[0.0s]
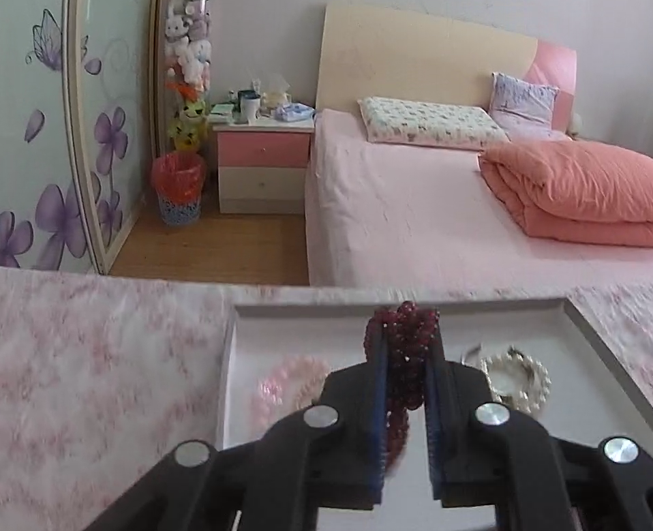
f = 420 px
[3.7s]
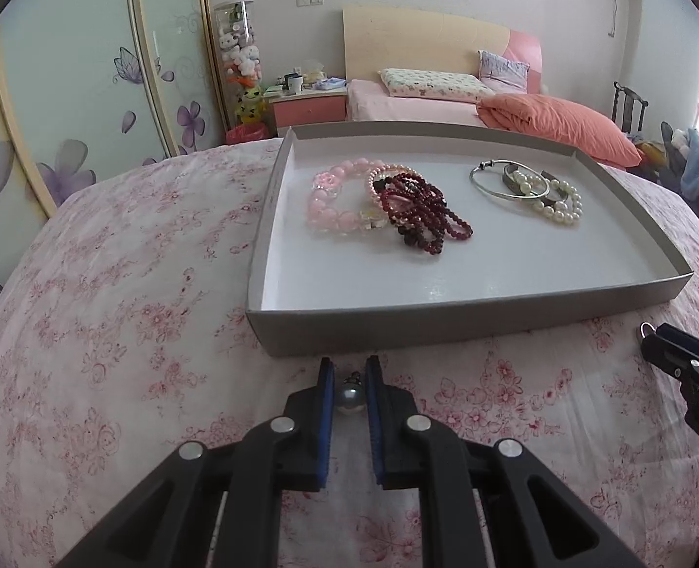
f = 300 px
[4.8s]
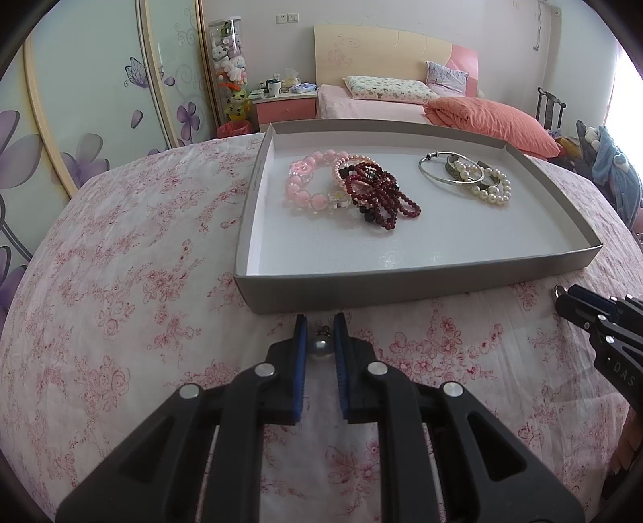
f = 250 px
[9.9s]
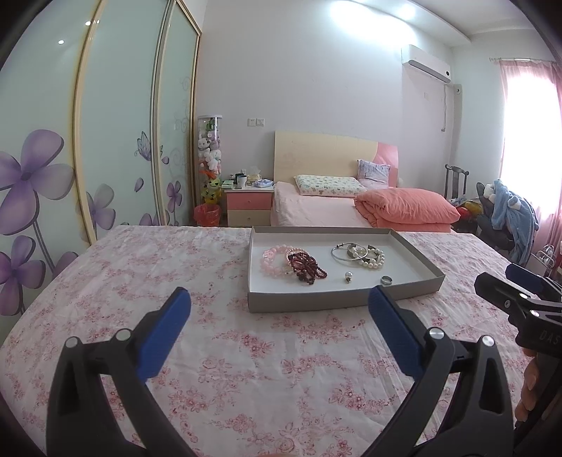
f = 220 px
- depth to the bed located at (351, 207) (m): 1.7
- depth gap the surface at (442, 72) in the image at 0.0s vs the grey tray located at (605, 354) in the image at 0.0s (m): 1.6
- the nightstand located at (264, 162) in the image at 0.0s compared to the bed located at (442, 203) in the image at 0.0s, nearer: bed
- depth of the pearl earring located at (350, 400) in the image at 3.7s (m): 0.1
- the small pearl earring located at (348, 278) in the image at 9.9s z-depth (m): 0.3
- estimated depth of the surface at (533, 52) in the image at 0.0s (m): 1.9
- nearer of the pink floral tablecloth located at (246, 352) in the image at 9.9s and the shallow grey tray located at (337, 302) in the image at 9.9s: pink floral tablecloth
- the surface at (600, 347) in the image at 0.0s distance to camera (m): 0.3
